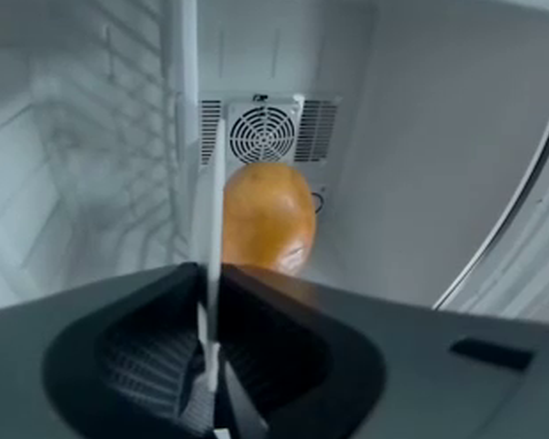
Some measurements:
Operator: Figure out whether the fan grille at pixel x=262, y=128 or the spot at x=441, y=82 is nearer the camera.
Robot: I'd say the spot at x=441, y=82.
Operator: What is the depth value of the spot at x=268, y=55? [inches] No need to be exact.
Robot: About 10 inches from the camera.
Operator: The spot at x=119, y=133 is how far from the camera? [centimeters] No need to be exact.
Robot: Roughly 26 centimeters.
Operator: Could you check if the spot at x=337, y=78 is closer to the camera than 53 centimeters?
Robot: yes
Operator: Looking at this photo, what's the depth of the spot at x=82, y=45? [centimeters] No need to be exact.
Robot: The depth is 18 centimeters.
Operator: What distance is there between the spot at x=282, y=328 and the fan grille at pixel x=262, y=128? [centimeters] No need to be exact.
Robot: It comes to 26 centimeters.
